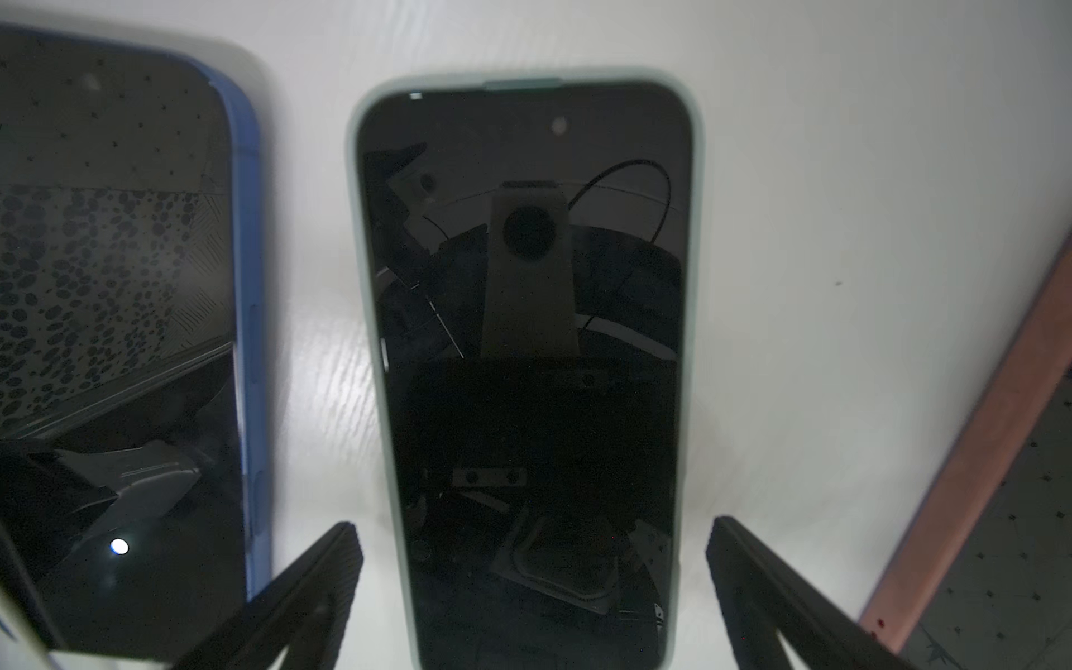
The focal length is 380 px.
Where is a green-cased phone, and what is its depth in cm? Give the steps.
Position in the image: (522, 347)
Edges: (377, 374), (682, 374)
Apparent span = 682 - 377 = 305 px
Real span ~ 7.4 cm
Distance from the camera = focal length * real span / apparent span = 380 * 7.4 / 305 = 9.2 cm
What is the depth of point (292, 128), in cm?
8.5
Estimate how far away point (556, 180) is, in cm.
8.2
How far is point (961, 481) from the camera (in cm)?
9.9
